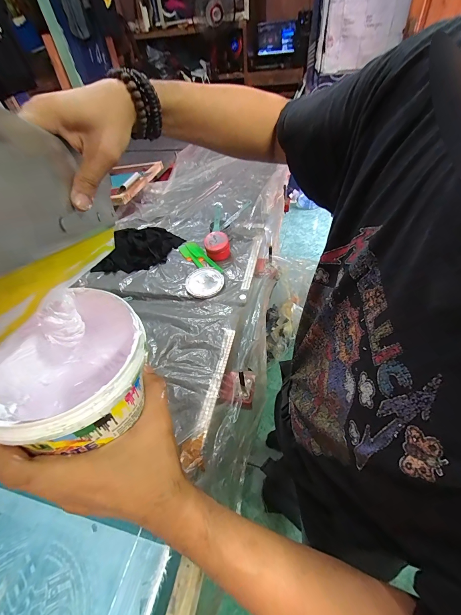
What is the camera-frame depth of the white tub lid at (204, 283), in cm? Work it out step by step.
Opposite edges: (185, 282), (224, 282)
Physical span parallel to the image plane ~ 13.6 cm
Span in the image = 224 - 185 = 39 px
Focal length ~ 270 px
Distance = focal length * physical span / span in the image = 270 * 13.6 / 39 = 94.2 cm
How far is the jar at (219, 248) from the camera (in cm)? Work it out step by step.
Opposite edges: (217, 231), (217, 262)
Physical span parallel to the image plane ~ 11.8 cm
Span in the image = 262 - 231 = 31 px
Distance = focal length * physical span / span in the image = 270 * 11.8 / 31 = 102.8 cm
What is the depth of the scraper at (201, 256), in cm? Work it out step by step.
Opposite edges: (184, 243), (222, 273)
Physical span parallel to the image plane ~ 18.3 cm
Span in the image = sqrt((222 - 184)**2 + (273 - 243)**2) = 48 px
Distance = focal length * physical span / span in the image = 270 * 18.3 / 48 = 102.9 cm
